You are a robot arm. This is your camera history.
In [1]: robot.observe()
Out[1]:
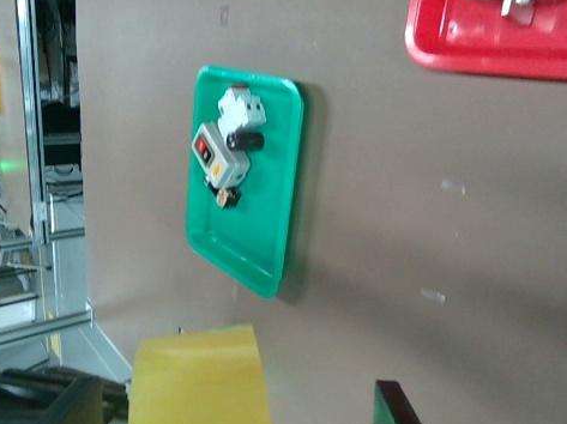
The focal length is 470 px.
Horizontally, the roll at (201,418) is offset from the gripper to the left.
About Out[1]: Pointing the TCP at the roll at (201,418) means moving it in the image down.
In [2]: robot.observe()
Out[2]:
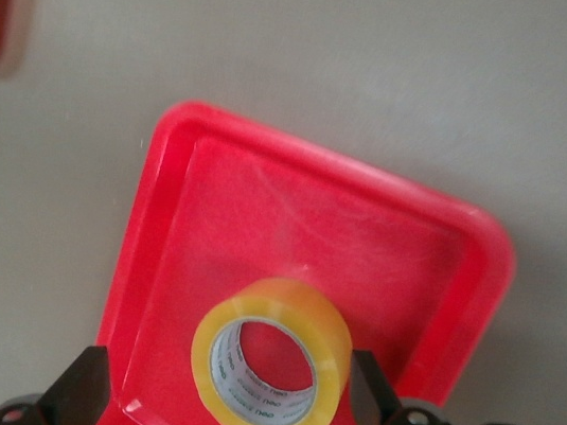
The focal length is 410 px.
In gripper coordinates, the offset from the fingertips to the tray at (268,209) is 1.9 centimetres to the right, 4.1 centimetres up and 16.4 centimetres forward.
